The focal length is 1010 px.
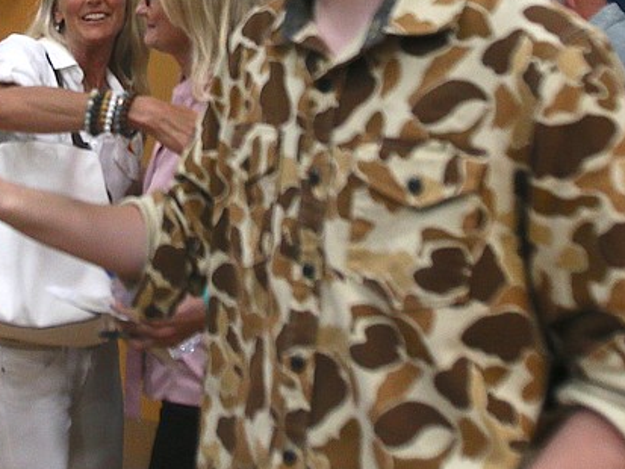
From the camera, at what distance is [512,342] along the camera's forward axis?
0.83 meters

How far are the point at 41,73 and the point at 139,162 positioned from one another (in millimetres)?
307

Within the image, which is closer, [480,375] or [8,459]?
[480,375]

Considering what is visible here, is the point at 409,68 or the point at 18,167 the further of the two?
the point at 18,167

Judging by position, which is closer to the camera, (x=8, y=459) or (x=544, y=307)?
(x=544, y=307)

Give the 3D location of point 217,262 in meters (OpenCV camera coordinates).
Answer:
(-0.10, 0.03, 1.01)

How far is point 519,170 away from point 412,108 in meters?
0.09

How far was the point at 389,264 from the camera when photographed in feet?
2.72

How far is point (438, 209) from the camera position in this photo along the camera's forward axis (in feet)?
2.68

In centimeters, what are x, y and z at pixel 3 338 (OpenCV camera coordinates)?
(-61, 21, 197)

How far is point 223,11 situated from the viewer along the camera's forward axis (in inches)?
80.2

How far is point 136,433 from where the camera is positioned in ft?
12.2

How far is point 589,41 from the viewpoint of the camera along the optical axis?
2.71ft

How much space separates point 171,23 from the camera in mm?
2084

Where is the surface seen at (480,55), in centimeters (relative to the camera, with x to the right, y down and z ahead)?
(13, -14, 81)

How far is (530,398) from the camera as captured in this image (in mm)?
839

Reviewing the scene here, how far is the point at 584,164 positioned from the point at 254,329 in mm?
325

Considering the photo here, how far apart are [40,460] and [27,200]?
1.07m

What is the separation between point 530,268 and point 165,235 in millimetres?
376

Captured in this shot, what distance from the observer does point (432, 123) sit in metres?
0.82

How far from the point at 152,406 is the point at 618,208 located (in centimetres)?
303
